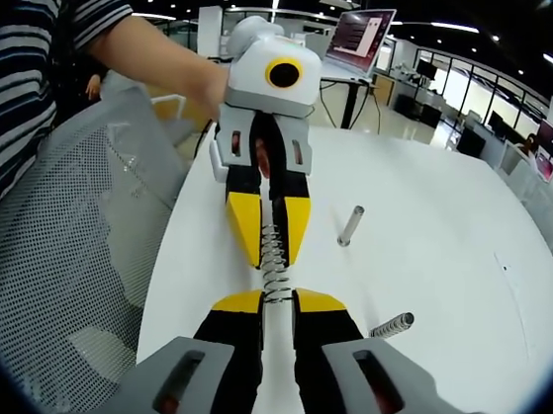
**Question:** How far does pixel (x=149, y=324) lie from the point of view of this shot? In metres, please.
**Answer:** 0.15 m.

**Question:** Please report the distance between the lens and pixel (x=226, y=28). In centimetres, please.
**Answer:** 363 cm.

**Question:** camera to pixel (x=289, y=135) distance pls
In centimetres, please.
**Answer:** 17 cm.

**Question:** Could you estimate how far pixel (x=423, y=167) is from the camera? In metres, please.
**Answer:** 0.44 m.

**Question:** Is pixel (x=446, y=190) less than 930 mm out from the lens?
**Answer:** Yep.

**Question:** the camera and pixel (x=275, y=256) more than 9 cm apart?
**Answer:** Yep.

